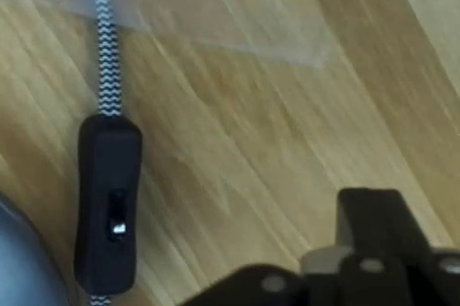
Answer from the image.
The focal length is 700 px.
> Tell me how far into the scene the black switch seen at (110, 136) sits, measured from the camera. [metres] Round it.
0.22 m.
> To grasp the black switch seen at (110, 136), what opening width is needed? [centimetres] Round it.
2 cm.
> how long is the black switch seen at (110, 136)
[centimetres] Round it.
6 cm.
